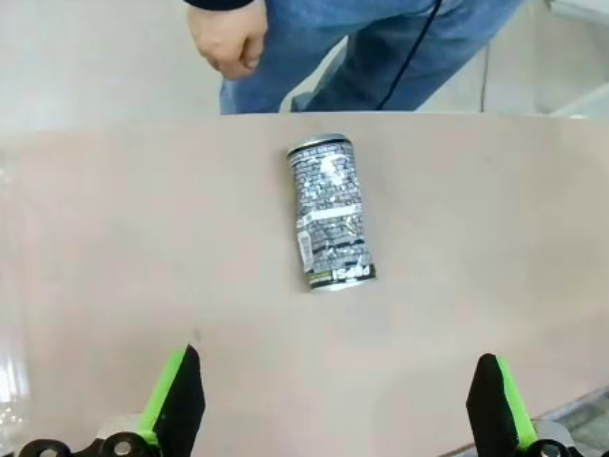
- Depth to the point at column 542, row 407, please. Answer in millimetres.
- Approximately 417 mm.
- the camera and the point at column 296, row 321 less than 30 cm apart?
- Nope.
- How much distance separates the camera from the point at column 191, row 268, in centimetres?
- Approximately 36.7 cm.
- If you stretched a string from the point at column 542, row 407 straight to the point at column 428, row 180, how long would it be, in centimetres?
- Approximately 24.5 cm.
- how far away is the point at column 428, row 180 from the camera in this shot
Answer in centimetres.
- Approximately 42.5 cm.
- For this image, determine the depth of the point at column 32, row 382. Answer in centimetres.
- Approximately 32.2 cm.
